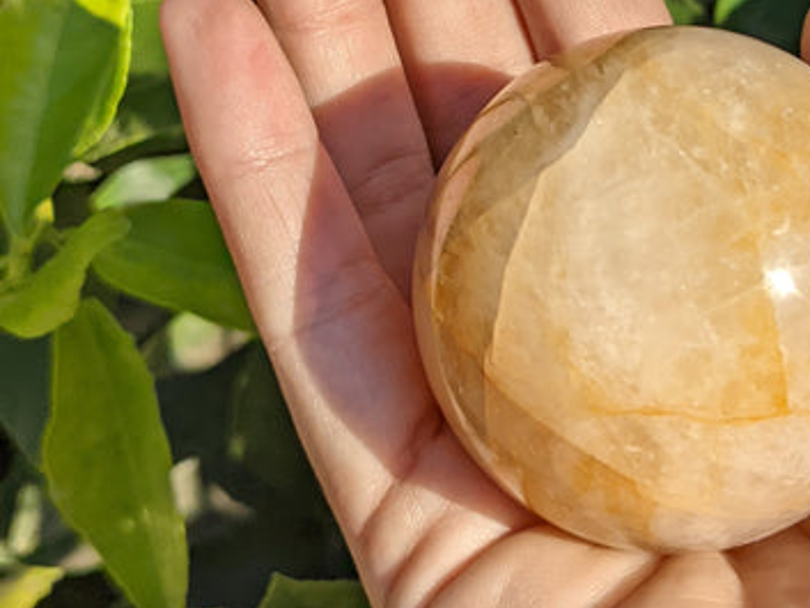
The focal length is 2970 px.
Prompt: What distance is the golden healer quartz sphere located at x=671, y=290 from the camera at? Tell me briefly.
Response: About 417 mm.

